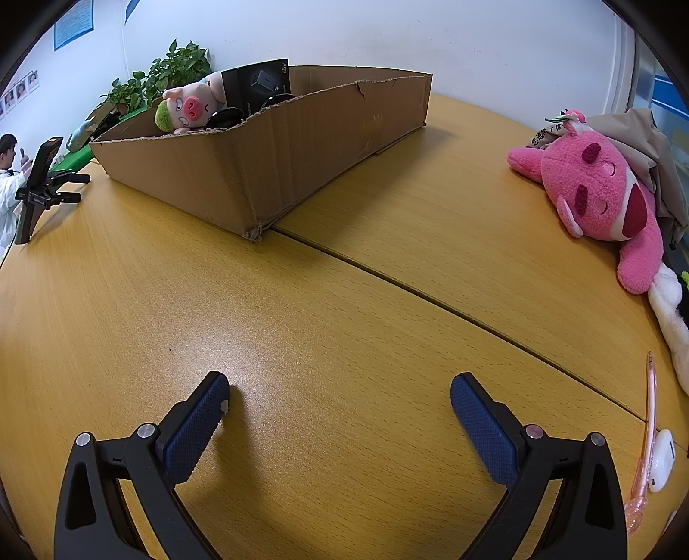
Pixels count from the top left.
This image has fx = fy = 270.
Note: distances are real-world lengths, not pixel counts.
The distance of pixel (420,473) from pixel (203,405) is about 9.6 centimetres.
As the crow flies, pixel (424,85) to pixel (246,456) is 40.4 centimetres.
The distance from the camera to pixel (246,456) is 10.0 centimetres.
